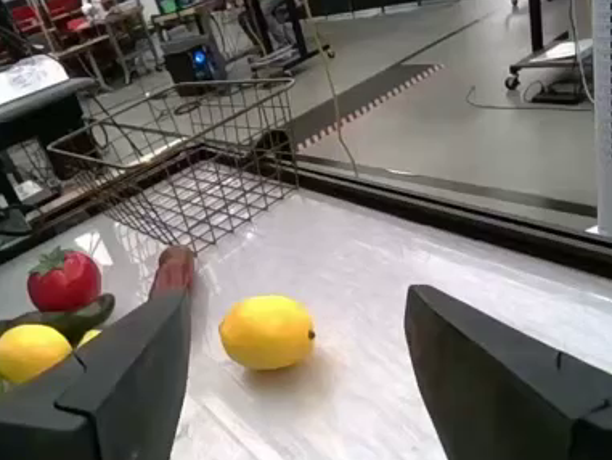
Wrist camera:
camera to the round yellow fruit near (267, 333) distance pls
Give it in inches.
Roughly 13.6in.
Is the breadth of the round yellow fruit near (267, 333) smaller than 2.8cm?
No
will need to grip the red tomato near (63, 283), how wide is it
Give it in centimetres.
It measures about 6.6cm.
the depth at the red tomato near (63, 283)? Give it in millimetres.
Depth: 485mm.
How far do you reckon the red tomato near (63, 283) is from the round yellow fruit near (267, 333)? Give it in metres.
Just about 0.233m.
